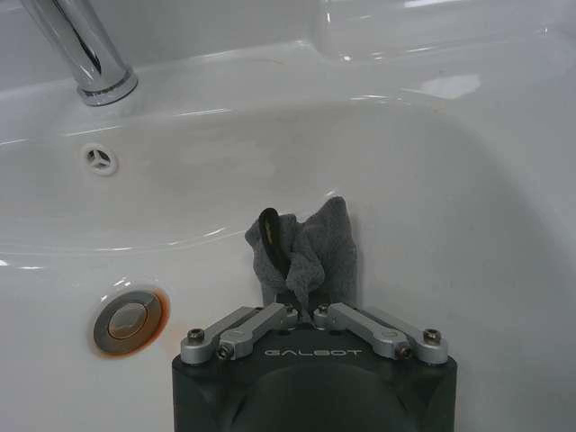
> So how far away from us is the point at (331, 282) in this picture?
approx. 21.4 centimetres
> So how far away from us is the point at (391, 107) in this picture?
approx. 22.7 centimetres
> So how far away from us is the point at (40, 229) in this picture?
approx. 31.6 centimetres
> So how far away from us is the point at (31, 318) in this picture?
approx. 30.2 centimetres
> So how far away from us is the point at (328, 23) in this picture?
approx. 27.6 centimetres
> So how far away from us is the point at (339, 99) in this picture?
approx. 24.2 centimetres
